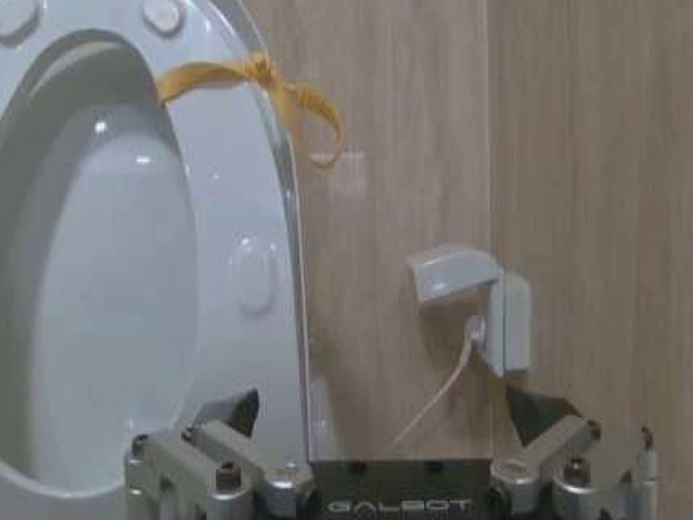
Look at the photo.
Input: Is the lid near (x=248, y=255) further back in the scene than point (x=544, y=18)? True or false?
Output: False.
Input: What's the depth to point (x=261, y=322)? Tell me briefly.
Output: Depth: 0.392 m.
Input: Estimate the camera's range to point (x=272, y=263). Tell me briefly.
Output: 0.402 m, roughly.
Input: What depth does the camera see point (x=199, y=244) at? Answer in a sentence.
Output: It's about 0.417 m away.
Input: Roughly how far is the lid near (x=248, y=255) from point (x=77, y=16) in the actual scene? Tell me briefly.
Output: Around 0.235 m, point to point.
